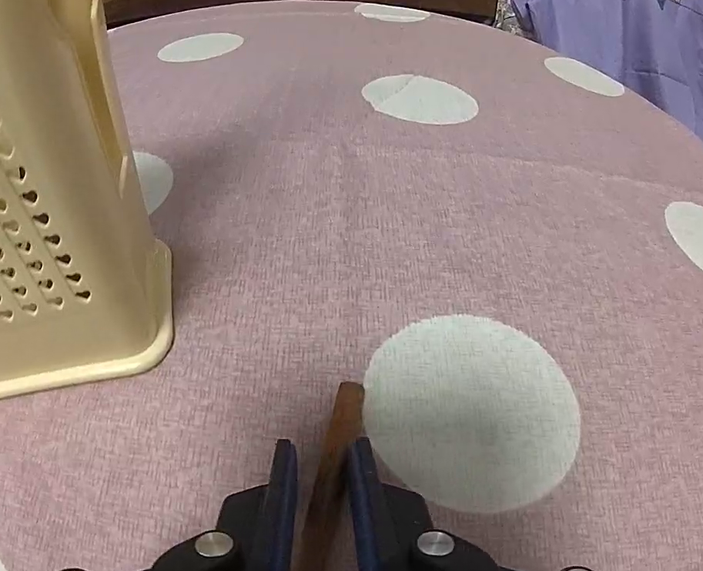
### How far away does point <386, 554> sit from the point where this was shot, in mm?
71 mm

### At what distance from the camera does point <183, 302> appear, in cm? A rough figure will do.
16 cm

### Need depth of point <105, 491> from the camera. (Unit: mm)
115 mm

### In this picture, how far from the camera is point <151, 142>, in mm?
237 mm

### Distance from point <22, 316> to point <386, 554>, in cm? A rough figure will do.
12 cm

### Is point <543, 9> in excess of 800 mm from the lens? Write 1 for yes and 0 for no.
0

